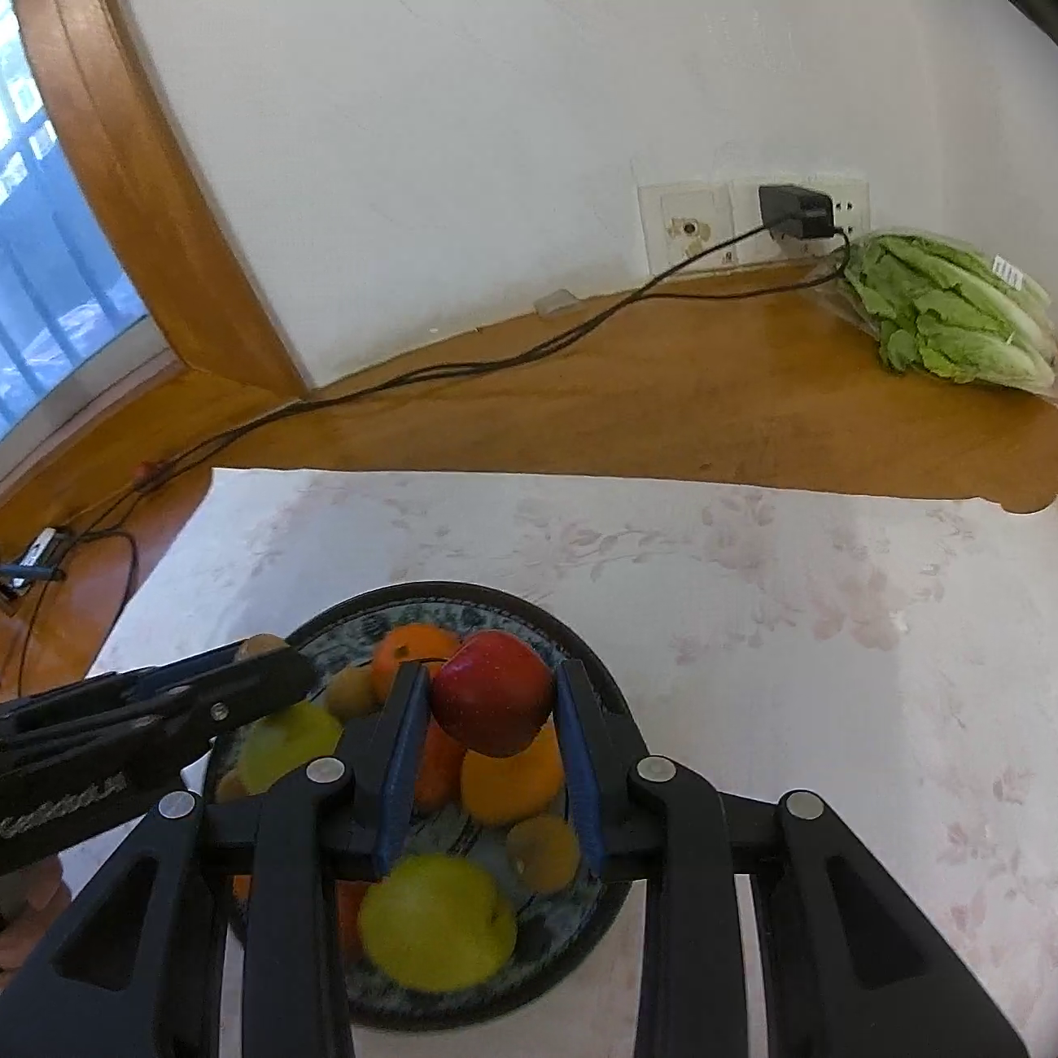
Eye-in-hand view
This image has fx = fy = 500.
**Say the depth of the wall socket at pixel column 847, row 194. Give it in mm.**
about 308 mm

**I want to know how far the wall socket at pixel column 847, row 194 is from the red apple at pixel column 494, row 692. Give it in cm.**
about 55.3 cm

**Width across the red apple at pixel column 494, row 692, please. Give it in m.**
about 0.026 m

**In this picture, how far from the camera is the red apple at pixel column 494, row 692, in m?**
about 0.108 m

